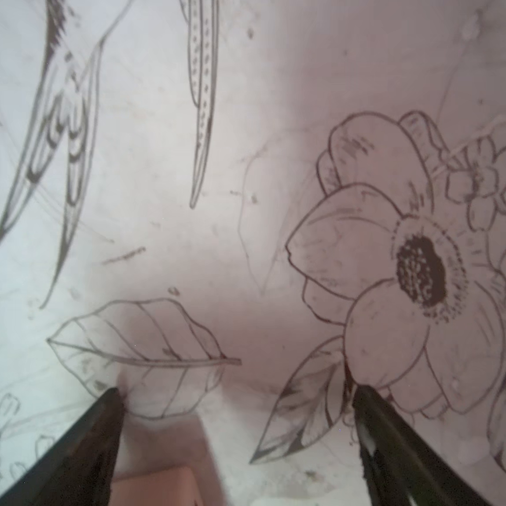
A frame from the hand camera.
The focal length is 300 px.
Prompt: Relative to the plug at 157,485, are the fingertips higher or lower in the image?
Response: higher

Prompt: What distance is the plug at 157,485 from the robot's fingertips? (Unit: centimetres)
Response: 4

